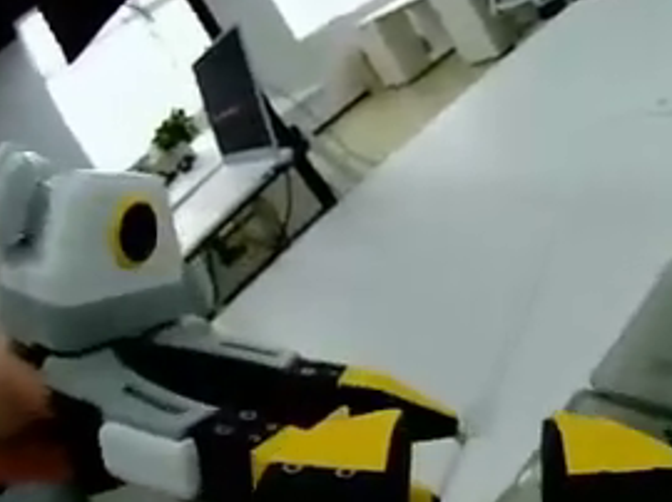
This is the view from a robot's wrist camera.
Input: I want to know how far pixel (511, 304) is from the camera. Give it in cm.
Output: 41.7 cm
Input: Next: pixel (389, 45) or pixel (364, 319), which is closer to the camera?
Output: pixel (364, 319)
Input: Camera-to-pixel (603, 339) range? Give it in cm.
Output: 32.4 cm
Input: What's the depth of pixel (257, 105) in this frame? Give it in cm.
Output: 87.3 cm
